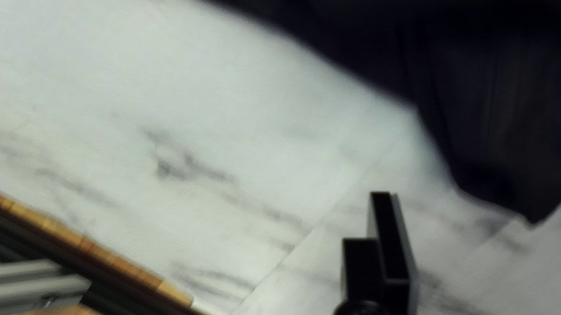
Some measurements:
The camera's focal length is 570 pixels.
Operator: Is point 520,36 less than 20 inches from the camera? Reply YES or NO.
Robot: YES
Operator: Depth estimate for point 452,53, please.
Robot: 9.5 inches
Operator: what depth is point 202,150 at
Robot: 11.1 inches
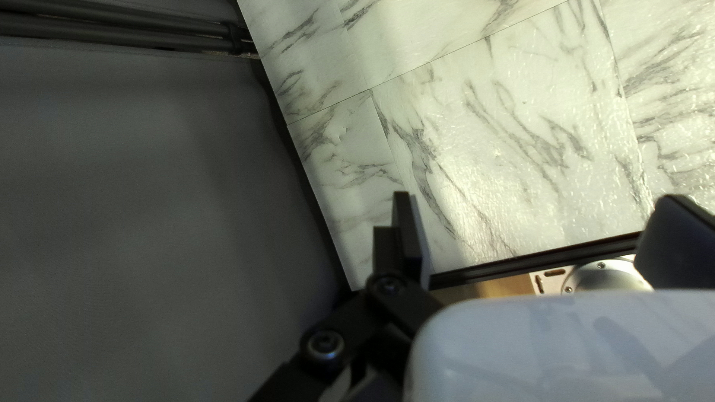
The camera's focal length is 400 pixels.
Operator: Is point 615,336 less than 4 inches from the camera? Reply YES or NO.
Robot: YES
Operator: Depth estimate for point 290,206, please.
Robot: 25.9 inches
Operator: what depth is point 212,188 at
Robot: 20.9 inches
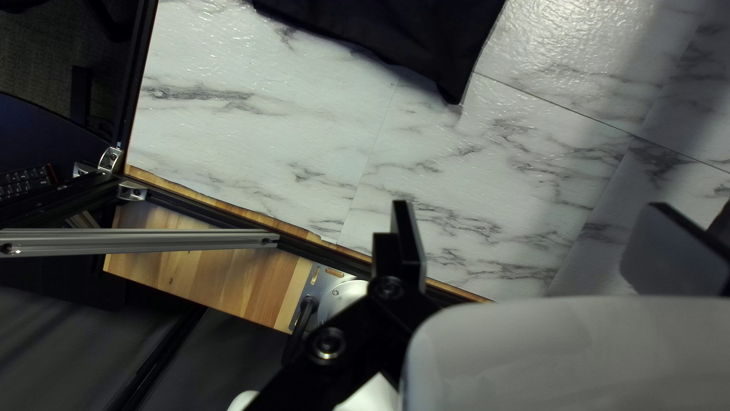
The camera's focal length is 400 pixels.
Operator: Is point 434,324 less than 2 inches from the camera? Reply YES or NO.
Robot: NO
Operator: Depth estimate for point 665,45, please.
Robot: 18.9 inches
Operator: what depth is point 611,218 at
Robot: 21.4 inches
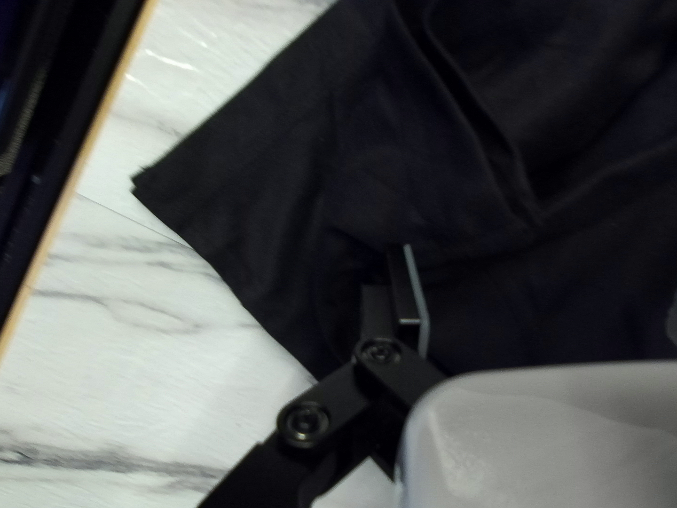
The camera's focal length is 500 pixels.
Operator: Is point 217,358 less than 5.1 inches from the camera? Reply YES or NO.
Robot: NO
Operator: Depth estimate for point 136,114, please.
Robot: 8.0 inches
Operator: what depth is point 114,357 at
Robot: 10.0 inches
